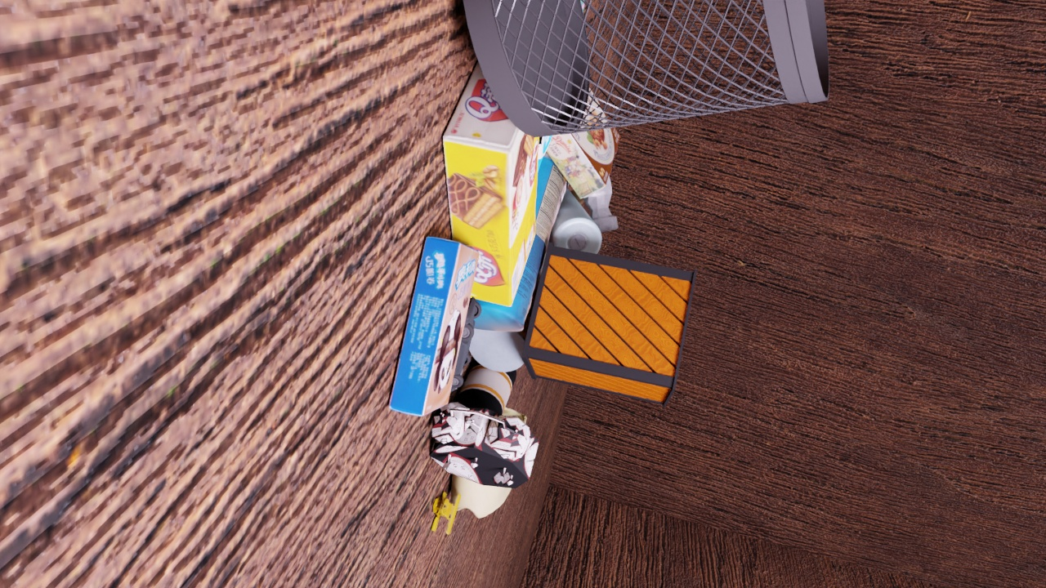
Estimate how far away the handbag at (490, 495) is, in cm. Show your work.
Opposite edges: (522, 415), (455, 505)
True span across the line of sight: about 15.0 cm
Span in the image = sqrt((522 - 455)^2 + (505 - 415)^2) = 112 px
Focal length: about 750 px
Depth = focal length * true span / span in the image = 750 * 15.0 / 112 = 100.4 cm
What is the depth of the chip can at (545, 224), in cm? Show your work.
Opposite edges: (548, 157), (493, 331)
True span across the line of sight: about 21.8 cm
Span in the image = sqrt((548 - 493)^2 + (331 - 157)^2) = 182 px
Depth = focal length * true span / span in the image = 750 * 21.8 / 182 = 89.8 cm
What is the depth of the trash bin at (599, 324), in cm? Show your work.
Opposite edges: (530, 313), (683, 342)
True span across the line of sight: about 18.9 cm
Span in the image = sqrt((683 - 530)^2 + (342 - 313)^2) = 156 px
Depth = focal length * true span / span in the image = 750 * 18.9 / 156 = 90.9 cm
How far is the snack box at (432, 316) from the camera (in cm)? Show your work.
Opposite edges: (453, 241), (415, 415)
True span across the line of sight: about 15.9 cm
Span in the image = sqrt((453 - 415)^2 + (415 - 241)^2) = 178 px
Depth = focal length * true span / span in the image = 750 * 15.9 / 178 = 67.0 cm
